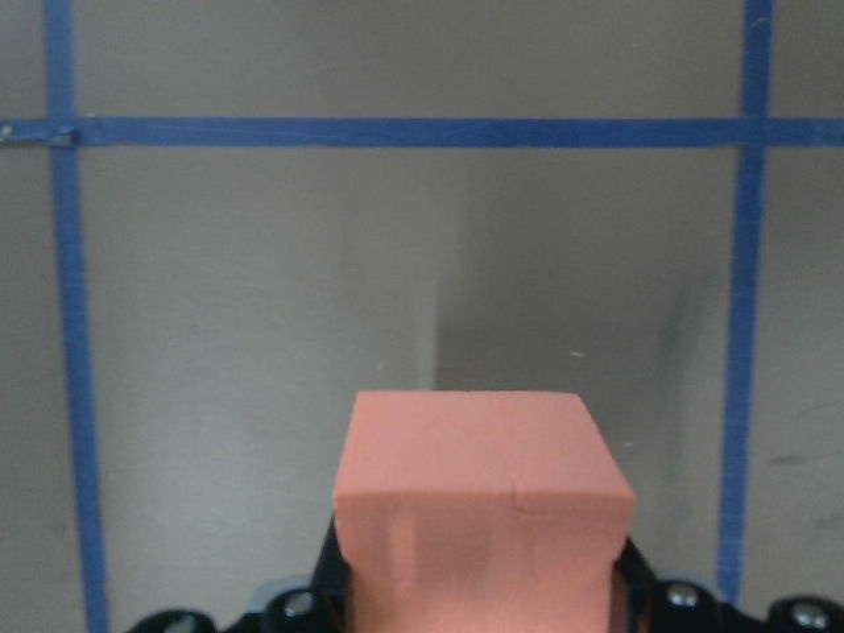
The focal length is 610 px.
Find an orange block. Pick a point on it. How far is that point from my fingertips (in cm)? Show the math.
Where the fingertips would meet: at (470, 538), depth ~ 16.0 cm
Orange block: at (484, 501), depth ~ 12.6 cm
Ahead = object depth - fingertip depth = 12.6 - 16.0 = -3.4 cm
Right of the fingertips ~ 0.0 cm
Down from the fingertips ~ -2.0 cm
Total distance = sqrt(ahead**2 + right**2 + down**2) = sqrt((-3.4)**2 + 0.0**2 + (-2.0)**2) = 3.9 cm
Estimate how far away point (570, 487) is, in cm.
12.7
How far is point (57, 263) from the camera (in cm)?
22.1
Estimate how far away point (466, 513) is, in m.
0.127
